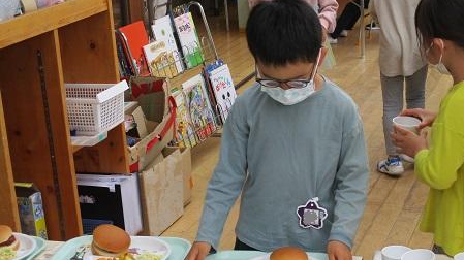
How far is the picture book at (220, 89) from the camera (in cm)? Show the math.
Edges: (210, 69), (224, 122)
Real span ~ 36.6 cm
Span in pixels = sqrt((224 - 210)**2 + (122 - 69)**2) = 55 px
Focal length ~ 810 px
Depth = focal length * real span / span in pixels = 810 * 36.6 / 55 = 539.0 cm
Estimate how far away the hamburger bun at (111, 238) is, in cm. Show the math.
Edges: (92, 240), (131, 240)
Real span ~ 10.1 cm
Span in pixels = 131 - 92 = 39 px
Depth = focal length * real span / span in pixels = 810 * 10.1 / 39 = 209.8 cm
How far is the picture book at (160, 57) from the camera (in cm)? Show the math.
Edges: (158, 40), (169, 78)
Real span ~ 24.0 cm
Span in pixels = sqrt((169 - 158)**2 + (78 - 40)**2) = 40 px
Depth = focal length * real span / span in pixels = 810 * 24.0 / 40 = 486.0 cm
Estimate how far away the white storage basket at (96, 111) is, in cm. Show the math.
Edges: (66, 107), (124, 107)
Real span ~ 25.3 cm
Span in pixels = 124 - 66 = 58 px
Depth = focal length * real span / span in pixels = 810 * 25.3 / 58 = 353.3 cm
